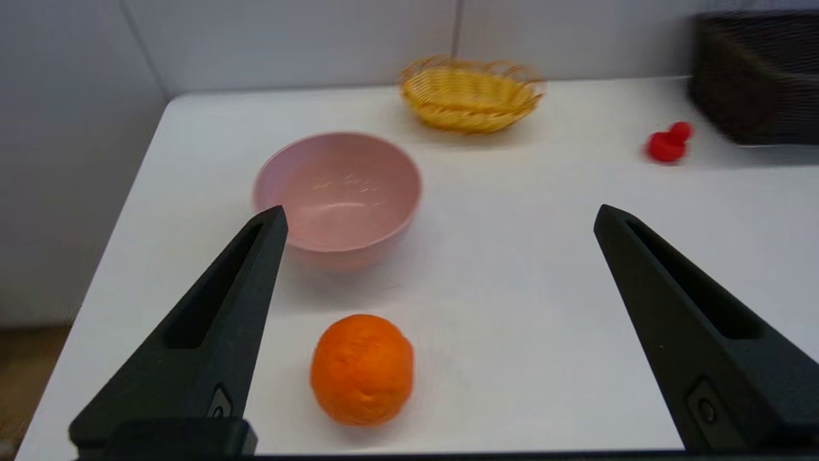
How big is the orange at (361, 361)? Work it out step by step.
True size ≈ 7.3 cm
Opposite edges: (359, 426), (364, 314)
Size in pixels = √((364 - 359)² + (426 - 314)²) = 112 px
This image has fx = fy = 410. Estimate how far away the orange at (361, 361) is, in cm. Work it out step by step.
Depth = focal length × true size / size in pixels = 410 × 7.3 / 112 = 26.7 cm
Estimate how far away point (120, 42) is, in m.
0.513
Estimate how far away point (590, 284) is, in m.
0.396
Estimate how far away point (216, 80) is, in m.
0.567
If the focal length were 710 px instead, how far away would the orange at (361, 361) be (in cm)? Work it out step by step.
Depth = focal length × true size / size in pixels = 710 × 7.3 / 112 = 46.3 cm
